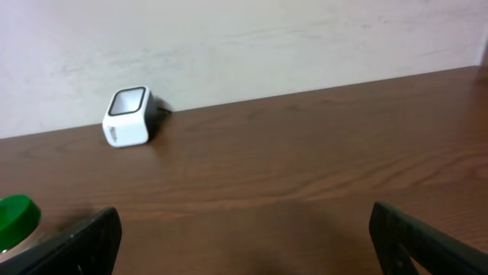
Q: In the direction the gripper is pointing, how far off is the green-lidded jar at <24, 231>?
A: approximately 10.8 centimeters
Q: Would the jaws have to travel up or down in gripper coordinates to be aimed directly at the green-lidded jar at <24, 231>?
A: down
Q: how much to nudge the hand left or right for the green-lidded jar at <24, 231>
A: 21.5 centimeters to the left
